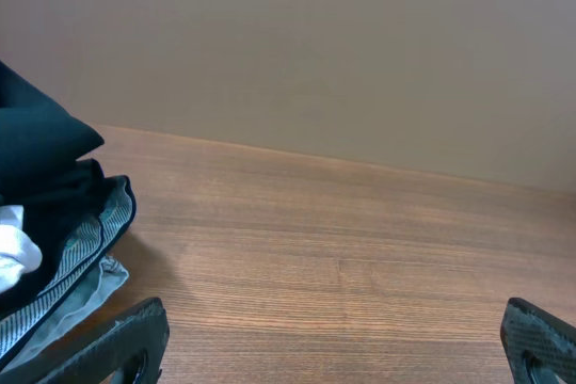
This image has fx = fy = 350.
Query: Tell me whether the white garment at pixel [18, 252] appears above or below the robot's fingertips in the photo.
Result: Above.
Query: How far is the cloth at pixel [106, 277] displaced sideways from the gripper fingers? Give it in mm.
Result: Left 188 millimetres.
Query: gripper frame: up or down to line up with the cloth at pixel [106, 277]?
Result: Down.
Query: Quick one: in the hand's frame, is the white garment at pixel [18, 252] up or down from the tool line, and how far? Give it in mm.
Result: Down 32 millimetres.
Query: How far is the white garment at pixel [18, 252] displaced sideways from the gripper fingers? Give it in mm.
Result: Left 162 millimetres.
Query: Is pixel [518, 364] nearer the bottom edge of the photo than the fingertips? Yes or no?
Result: Yes.
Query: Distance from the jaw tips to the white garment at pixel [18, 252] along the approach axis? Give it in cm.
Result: 7.2 centimetres.
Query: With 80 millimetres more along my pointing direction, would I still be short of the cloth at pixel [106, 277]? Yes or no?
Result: Yes.
